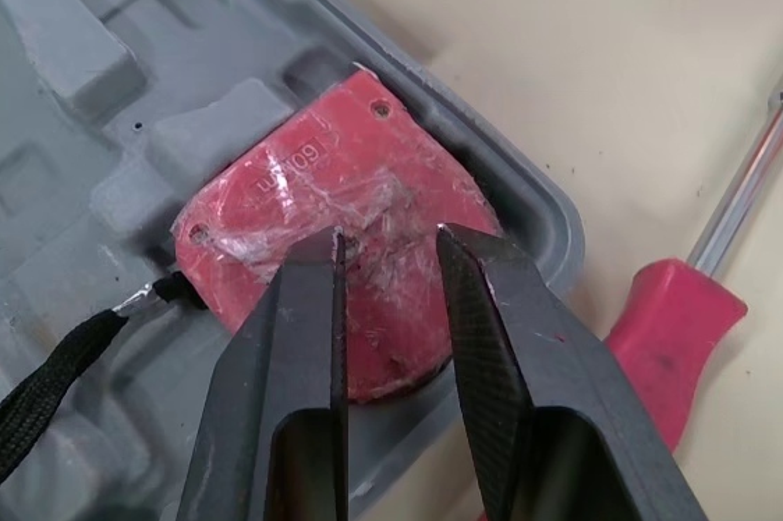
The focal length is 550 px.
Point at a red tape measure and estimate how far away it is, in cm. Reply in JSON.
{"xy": [303, 192], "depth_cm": 10.6}
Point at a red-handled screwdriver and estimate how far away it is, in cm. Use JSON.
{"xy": [670, 326], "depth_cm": 9.7}
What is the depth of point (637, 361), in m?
0.09
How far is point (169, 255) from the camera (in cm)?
11.4
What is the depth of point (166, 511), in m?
0.10
